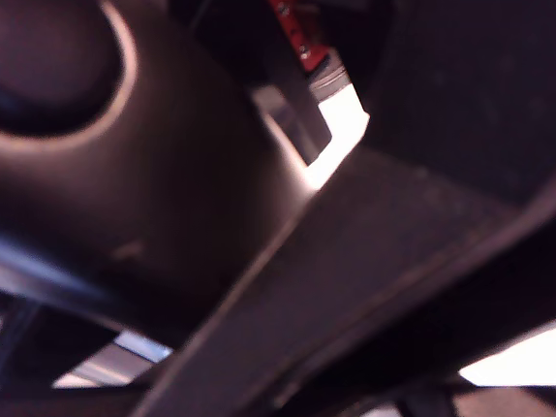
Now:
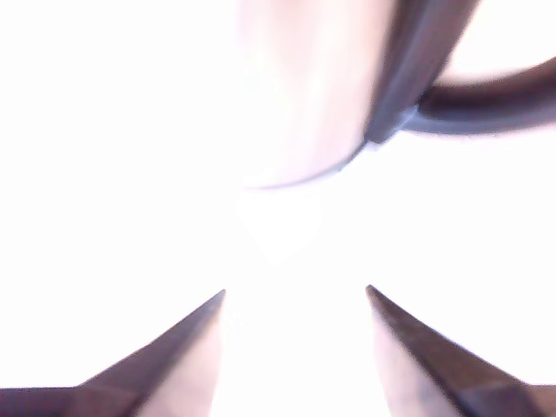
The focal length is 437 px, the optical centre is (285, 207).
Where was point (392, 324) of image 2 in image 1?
on the gripper
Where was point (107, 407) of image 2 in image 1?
on the gripper
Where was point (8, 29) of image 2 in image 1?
out of view
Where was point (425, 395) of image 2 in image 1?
on the gripper
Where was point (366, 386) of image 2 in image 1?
out of view
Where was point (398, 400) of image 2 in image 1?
on the gripper
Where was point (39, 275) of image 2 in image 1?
out of view
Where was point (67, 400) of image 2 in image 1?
on the gripper
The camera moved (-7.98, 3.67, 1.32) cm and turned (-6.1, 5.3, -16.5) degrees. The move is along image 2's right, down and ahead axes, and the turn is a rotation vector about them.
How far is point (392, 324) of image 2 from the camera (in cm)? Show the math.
Same point in image 1: it moves with the camera, so can't triangulate
Estimated depth ≈ 10.3 cm
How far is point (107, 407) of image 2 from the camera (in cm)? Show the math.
Same point in image 1: it moves with the camera, so can't triangulate
Estimated depth ≈ 6.3 cm
